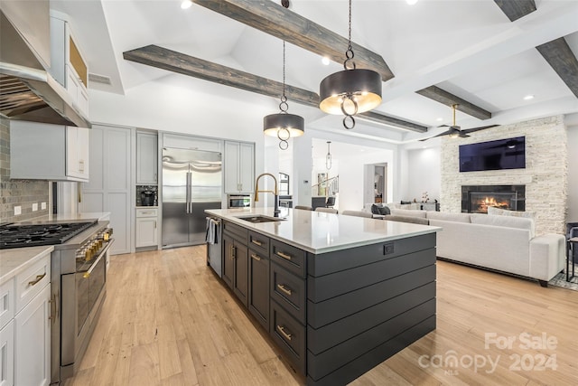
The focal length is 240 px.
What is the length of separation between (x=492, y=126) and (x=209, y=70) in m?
6.48

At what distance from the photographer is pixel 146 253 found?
14.8 feet

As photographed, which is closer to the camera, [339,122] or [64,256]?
[64,256]

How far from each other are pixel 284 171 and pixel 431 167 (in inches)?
257

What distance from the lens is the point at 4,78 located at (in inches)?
53.0

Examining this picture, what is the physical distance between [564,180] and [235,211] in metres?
7.02

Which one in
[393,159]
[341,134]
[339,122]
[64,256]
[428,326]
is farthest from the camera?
[393,159]

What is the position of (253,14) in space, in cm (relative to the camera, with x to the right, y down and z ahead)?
(-36, -182, 248)

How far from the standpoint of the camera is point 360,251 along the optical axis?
63.0 inches

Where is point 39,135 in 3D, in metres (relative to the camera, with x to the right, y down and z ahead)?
(-2.26, -0.52, 2.21)

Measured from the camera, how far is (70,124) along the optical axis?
2.25 m

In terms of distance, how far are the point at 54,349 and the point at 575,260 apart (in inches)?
253

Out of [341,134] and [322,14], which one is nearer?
[322,14]

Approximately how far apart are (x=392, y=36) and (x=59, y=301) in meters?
4.40

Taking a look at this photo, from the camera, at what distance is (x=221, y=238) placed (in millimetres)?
3008

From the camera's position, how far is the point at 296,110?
6168mm

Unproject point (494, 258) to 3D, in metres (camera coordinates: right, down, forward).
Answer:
(2.87, 0.91, 3.40)

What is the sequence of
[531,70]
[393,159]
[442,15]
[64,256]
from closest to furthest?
[64,256]
[442,15]
[531,70]
[393,159]

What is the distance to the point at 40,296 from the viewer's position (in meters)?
1.32

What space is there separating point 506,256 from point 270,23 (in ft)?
13.7

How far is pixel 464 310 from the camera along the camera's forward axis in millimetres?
2430

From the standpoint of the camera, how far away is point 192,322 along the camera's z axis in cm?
224

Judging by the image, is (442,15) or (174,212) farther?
(174,212)
